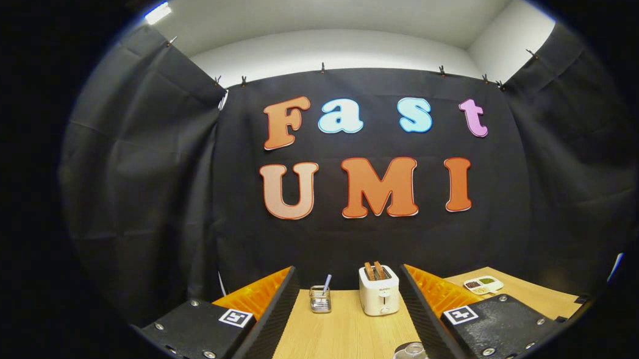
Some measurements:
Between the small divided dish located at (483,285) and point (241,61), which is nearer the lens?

the small divided dish located at (483,285)

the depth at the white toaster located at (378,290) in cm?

roughly 48.7 centimetres

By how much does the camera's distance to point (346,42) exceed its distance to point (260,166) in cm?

roughly 28.5 centimetres

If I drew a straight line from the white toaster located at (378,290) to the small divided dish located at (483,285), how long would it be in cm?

roughly 47.2 centimetres

